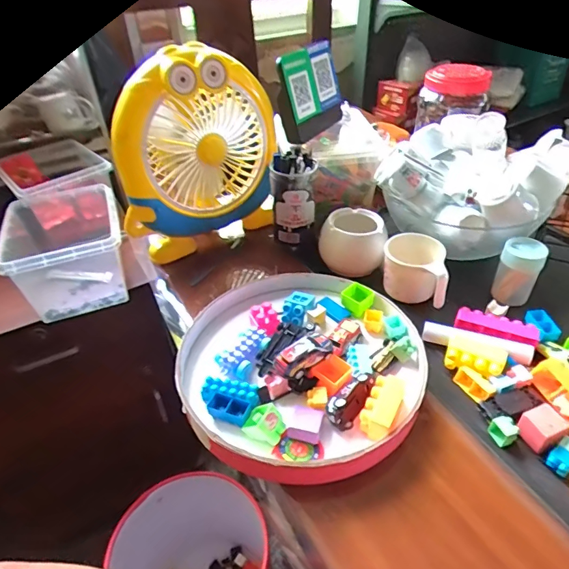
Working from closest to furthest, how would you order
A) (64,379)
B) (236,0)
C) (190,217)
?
(190,217), (64,379), (236,0)

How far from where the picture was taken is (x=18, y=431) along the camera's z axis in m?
0.77

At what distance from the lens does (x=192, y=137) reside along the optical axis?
60.3cm

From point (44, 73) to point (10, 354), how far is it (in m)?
0.66

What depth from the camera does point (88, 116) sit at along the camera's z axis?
2.754 feet

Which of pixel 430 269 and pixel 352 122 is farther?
pixel 352 122

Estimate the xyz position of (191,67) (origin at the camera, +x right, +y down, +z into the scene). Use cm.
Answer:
(-11.4, -26.6, 53.1)

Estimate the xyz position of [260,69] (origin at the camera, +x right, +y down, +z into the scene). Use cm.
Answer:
(-7.1, -62.6, 126.5)

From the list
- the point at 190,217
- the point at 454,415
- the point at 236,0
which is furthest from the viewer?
the point at 236,0

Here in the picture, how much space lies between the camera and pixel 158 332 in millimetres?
765

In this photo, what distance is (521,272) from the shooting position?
54.7 centimetres

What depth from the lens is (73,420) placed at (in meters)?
0.82

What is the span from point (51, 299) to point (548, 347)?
70.8 centimetres

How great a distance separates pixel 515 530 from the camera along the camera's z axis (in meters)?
0.35

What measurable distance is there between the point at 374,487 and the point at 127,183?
1.424 ft

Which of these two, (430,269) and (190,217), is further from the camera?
(190,217)

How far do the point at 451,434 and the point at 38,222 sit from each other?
638 millimetres

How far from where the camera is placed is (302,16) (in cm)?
129.4

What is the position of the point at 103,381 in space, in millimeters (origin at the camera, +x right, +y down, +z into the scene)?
(-322, 174, 773)

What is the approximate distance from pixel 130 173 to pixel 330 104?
13.65 inches

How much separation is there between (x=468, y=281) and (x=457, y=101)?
13.97 inches

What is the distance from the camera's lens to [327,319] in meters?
0.53

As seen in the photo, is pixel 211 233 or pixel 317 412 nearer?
pixel 317 412
